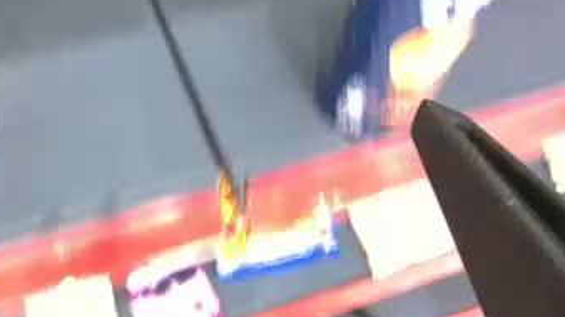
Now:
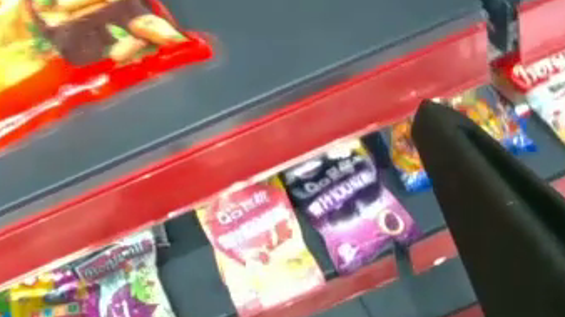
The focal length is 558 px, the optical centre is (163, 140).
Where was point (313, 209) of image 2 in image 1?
[133, 286]
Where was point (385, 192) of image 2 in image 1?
[200, 277]
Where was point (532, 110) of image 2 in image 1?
[346, 214]
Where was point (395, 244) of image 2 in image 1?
out of view
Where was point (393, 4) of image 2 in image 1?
[142, 161]
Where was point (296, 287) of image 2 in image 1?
out of view
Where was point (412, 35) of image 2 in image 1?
[147, 199]
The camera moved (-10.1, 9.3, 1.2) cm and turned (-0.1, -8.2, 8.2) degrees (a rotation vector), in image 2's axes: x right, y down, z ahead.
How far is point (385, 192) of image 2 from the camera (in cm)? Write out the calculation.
In image 1: (200, 277)
Lens distortion: small
Corrected for the turn = (200, 277) rotated by (0.1, 8.2, -8.2) degrees = (301, 266)
Disparity in x = 301 - 385 = -84 px
Pixels from centre = 301 - 163 = 138 px
Depth = (focal length * move right - pixels from centre * move ahead) / disparity = (558 * (-10.1) - 138 * 1.2) / (-84) = (-5635.8 - 165.6) / (-84) = -5801.4 / (-84) = 69.1 cm
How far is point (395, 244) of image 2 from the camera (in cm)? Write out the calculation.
In image 1: out of view, so can't triangulate
Depth by eye: about 66.0 cm
